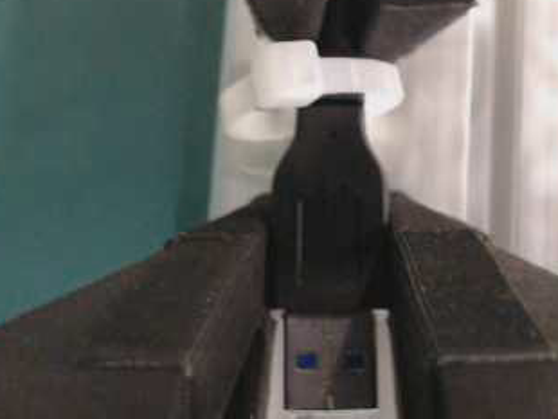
Under 0.091m from the camera, the point at (519, 45)? Answer yes or no. -> No
Under 0.3m from the camera, the point at (350, 356)? Answer yes or no. -> Yes
Under 0.4m from the camera, the point at (117, 83)? Answer yes or no. -> Yes
Under 0.3m from the camera, the point at (544, 27)? Answer yes or no. -> Yes
